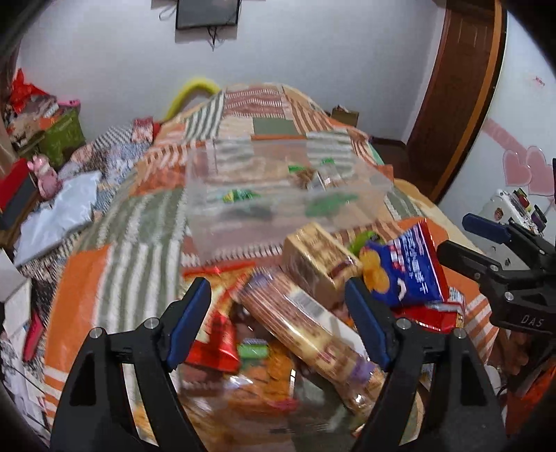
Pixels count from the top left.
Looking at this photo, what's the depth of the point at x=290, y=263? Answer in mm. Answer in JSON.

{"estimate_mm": 213}

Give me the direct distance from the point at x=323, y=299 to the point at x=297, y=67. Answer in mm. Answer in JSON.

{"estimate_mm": 1656}

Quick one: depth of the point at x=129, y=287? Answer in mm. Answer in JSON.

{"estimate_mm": 192}

